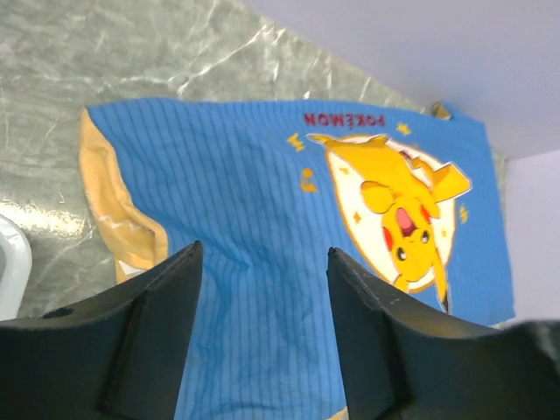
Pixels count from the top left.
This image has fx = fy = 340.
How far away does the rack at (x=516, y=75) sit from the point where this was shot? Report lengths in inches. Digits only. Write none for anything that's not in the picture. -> none
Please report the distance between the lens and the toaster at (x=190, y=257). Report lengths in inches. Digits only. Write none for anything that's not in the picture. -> none
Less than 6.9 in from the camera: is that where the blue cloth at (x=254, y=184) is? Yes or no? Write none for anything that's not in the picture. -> No.
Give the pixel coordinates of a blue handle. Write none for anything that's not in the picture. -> none
